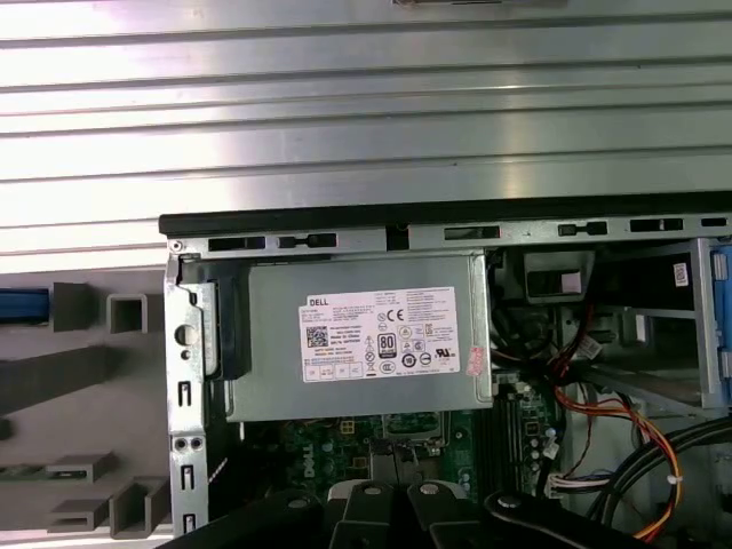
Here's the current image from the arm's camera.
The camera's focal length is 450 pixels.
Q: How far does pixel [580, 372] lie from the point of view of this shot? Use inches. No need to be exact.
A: 13 in
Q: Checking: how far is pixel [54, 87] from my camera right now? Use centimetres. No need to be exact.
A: 38 cm
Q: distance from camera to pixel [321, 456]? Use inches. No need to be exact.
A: 14 in
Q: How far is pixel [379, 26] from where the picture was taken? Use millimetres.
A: 389 mm
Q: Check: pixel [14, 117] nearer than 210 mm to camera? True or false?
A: False
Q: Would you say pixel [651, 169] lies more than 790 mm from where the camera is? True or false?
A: False
